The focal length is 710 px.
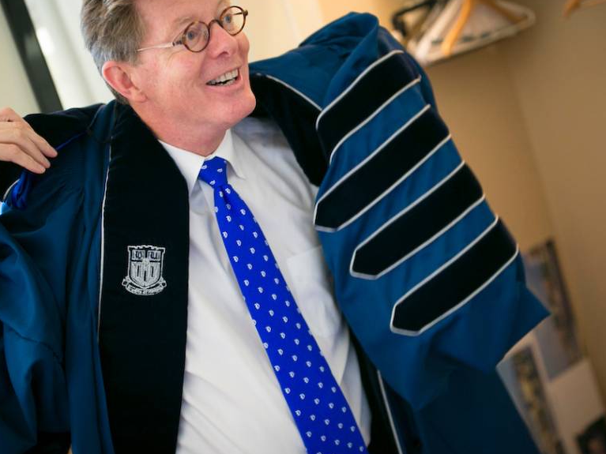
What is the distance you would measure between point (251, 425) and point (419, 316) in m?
0.36

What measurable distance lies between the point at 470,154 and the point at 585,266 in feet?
1.90

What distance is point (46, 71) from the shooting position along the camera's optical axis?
1.79 meters

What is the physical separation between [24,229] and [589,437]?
1.99 meters

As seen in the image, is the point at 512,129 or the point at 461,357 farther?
the point at 512,129

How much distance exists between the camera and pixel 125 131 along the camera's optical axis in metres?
1.30

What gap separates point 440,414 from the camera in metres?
1.39

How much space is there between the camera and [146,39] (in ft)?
4.05

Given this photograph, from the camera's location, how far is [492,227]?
1268mm

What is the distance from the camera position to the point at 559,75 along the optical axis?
225 centimetres

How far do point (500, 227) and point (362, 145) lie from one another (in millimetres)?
288

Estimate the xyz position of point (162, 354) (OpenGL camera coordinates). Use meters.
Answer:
(-0.24, -0.22, -1.24)

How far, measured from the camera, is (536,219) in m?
2.43

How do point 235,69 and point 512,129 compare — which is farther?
point 512,129

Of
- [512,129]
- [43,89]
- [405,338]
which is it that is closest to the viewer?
[405,338]

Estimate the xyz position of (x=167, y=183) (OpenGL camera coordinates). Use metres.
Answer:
(-0.25, 0.08, -1.30)

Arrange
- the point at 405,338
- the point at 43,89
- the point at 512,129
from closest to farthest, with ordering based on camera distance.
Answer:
the point at 405,338, the point at 43,89, the point at 512,129

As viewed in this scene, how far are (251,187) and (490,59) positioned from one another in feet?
4.24

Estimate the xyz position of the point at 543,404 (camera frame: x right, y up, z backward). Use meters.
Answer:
(0.77, -0.57, -2.30)

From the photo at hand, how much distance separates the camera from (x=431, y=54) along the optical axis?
1930mm

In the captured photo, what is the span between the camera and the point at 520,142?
2.41m

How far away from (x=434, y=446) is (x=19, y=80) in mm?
1292

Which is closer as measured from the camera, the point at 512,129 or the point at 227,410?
the point at 227,410
